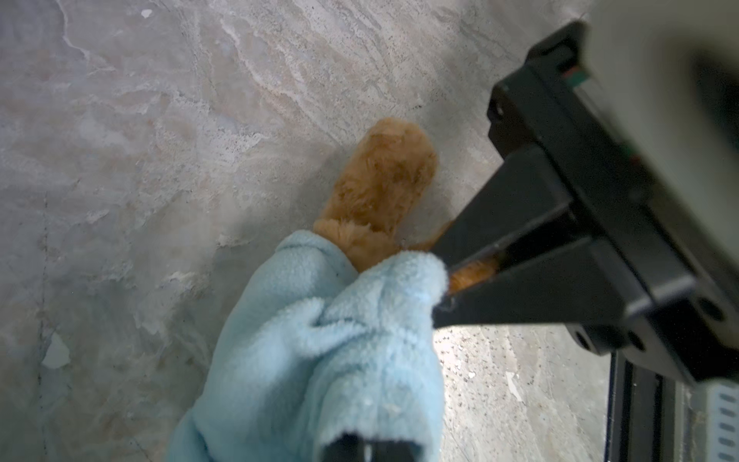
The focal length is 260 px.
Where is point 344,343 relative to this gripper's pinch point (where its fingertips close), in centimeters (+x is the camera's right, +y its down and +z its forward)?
(-0.5, -2.0, -1.3)

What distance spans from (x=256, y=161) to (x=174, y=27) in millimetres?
129

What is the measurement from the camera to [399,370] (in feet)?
0.243

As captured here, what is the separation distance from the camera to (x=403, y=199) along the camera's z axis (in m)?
0.154

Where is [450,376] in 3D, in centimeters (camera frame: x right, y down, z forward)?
(6.6, 9.8, 19.7)

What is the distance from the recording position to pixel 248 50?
22.0cm

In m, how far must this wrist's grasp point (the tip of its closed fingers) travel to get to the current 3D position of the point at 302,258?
0.052

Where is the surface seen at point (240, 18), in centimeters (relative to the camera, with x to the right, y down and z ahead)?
(-10.7, -17.8, 22.4)

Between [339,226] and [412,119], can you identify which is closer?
[339,226]

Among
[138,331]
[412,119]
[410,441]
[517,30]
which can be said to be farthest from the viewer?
[517,30]

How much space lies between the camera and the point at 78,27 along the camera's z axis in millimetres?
203

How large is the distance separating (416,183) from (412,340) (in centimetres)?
9.8

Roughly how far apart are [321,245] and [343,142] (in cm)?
12.9

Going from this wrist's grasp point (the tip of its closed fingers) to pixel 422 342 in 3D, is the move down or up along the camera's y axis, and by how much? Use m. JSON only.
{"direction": "up", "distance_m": 0.021}

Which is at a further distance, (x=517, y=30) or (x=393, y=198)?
(x=517, y=30)

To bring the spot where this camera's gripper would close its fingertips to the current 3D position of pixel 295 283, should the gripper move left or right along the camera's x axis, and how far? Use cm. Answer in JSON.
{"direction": "left", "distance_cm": 2.7}

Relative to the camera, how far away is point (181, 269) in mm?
184

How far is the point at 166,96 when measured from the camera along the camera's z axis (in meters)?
0.204

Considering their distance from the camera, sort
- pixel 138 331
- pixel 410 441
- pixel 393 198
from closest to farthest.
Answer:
1. pixel 410 441
2. pixel 393 198
3. pixel 138 331

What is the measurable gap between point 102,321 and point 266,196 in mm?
131

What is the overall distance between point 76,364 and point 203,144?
6.25 inches

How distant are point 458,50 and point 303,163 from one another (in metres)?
0.187

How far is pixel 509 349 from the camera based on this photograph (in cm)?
20.7

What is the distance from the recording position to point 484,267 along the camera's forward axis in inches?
3.46

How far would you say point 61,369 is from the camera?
0.164 meters

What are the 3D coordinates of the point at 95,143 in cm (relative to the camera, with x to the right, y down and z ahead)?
(-19.7, -6.5, 19.0)

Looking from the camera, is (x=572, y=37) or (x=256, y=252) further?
(x=256, y=252)
